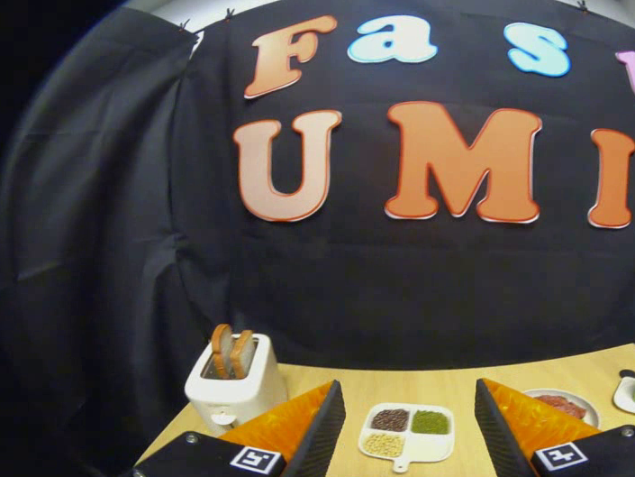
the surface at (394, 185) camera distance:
65.9 cm
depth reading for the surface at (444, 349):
70.0 cm
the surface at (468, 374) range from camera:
56.2 cm
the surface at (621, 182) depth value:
44.3 cm
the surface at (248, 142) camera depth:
76.8 cm
